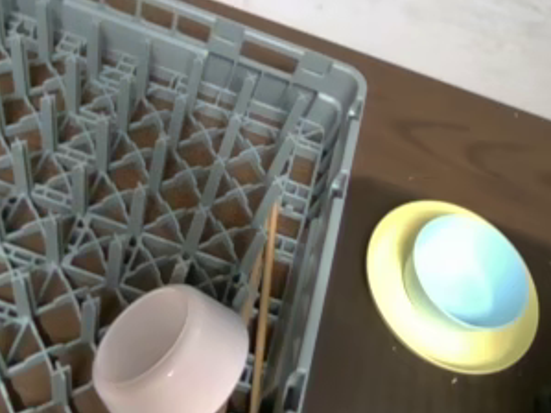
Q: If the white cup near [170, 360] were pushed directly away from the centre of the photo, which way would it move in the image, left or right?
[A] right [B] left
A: [B] left
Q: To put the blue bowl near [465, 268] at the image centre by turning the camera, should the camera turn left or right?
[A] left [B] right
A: [B] right
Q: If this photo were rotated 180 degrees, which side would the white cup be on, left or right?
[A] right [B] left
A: [A] right
